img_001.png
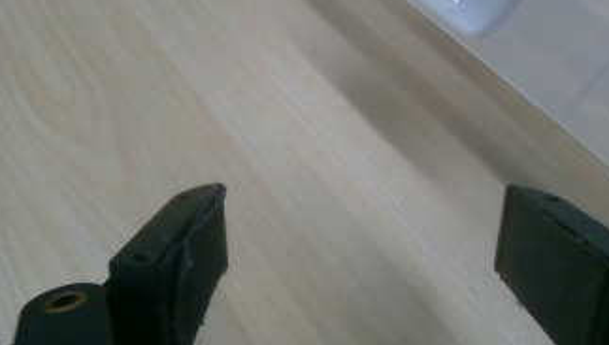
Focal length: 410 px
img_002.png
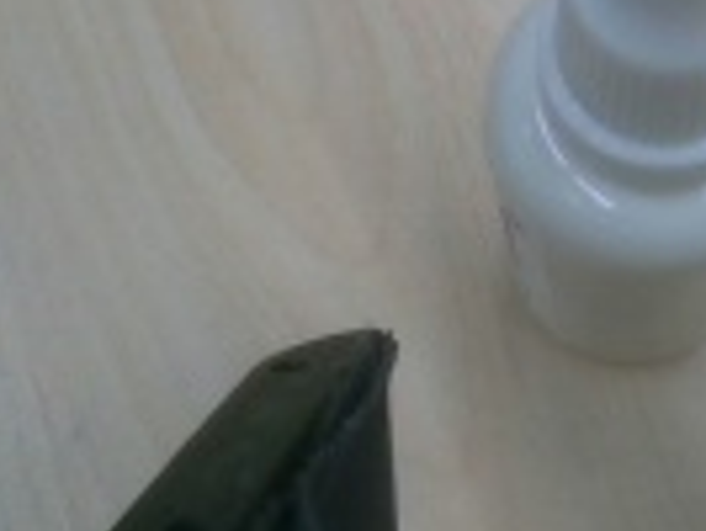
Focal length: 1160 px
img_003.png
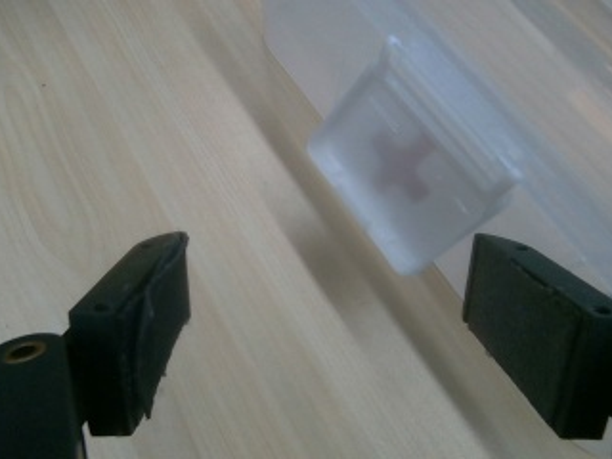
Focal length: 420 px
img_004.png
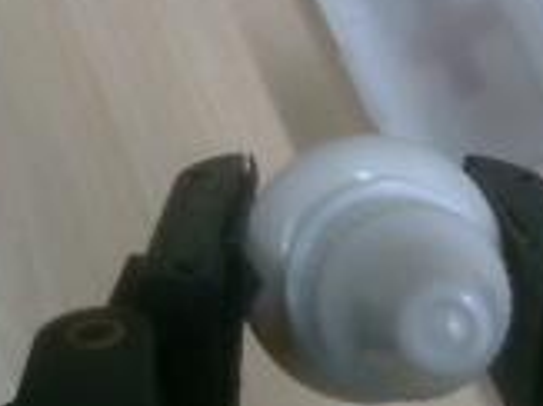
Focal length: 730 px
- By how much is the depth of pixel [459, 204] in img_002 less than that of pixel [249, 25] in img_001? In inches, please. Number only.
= 1.5
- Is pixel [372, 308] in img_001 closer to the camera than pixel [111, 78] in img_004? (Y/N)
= Y
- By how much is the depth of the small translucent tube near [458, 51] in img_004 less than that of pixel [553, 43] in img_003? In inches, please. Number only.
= 4.3
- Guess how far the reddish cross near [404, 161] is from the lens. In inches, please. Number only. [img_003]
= 6.2
